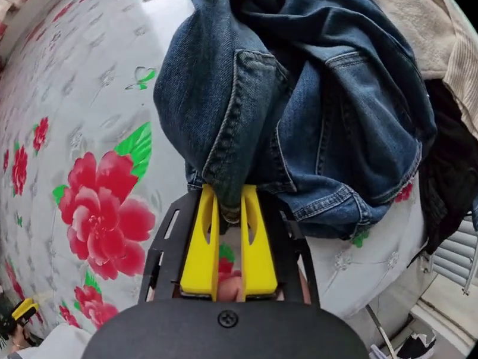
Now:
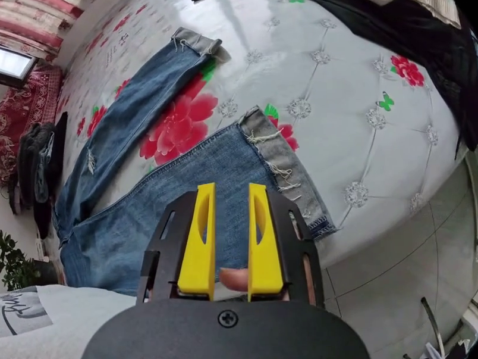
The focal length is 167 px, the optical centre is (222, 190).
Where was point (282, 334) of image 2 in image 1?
on the gripper
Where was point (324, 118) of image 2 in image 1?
hidden
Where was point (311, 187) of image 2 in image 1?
hidden
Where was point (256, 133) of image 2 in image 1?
hidden
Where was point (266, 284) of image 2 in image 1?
on the gripper
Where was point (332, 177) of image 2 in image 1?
hidden
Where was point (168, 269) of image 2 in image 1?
on the gripper
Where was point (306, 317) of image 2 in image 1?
on the gripper
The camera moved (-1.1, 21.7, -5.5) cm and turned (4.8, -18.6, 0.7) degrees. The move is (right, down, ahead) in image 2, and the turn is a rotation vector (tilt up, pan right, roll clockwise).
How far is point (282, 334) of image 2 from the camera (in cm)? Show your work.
Same point in image 1: it moves with the camera, so can't triangulate
Estimated depth ≈ 3.9 cm
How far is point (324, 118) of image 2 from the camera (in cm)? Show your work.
Same point in image 1: hidden, so can't triangulate
Estimated depth ≈ 20.6 cm
